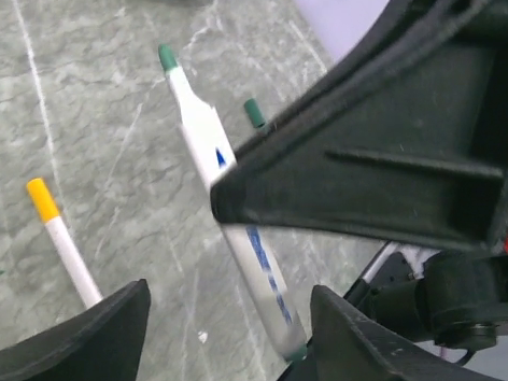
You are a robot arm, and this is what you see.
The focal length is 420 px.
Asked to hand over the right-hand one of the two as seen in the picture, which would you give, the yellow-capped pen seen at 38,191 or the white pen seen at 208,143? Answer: the white pen
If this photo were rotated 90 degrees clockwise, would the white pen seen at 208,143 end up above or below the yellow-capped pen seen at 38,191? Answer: below
